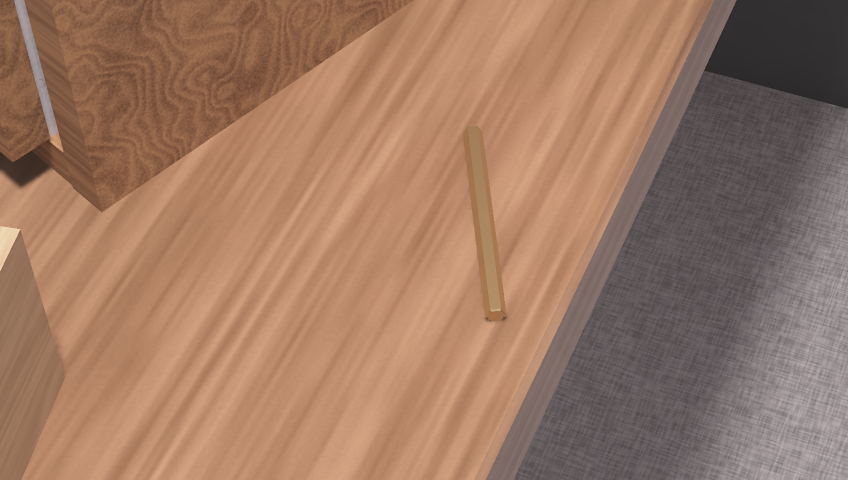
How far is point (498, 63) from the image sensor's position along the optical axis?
0.495 meters

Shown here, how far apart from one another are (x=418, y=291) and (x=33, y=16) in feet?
0.373

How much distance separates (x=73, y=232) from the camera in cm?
45.8

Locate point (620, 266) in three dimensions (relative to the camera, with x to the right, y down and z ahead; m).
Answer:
(0.149, 0.020, 1.352)

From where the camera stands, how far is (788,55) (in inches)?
56.66

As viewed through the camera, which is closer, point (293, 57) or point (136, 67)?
point (136, 67)

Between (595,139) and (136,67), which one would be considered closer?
(136,67)

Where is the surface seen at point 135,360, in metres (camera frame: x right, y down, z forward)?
(-0.070, 0.029, 0.431)

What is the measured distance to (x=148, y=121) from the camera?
45.6cm

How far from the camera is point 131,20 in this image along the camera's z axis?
43.1cm

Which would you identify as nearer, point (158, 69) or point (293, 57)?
point (158, 69)

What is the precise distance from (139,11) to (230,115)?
0.183 ft

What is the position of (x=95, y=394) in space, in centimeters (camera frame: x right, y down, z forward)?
(-7.8, 3.7, 42.4)

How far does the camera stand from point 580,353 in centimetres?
129.9

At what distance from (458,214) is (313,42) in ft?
0.225

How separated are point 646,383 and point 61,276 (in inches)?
34.40

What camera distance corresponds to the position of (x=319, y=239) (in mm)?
454

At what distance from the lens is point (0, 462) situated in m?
0.395

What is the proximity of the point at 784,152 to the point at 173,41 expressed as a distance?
40.92 inches

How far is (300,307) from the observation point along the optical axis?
0.440 m

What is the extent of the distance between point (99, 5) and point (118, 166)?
2.05 inches
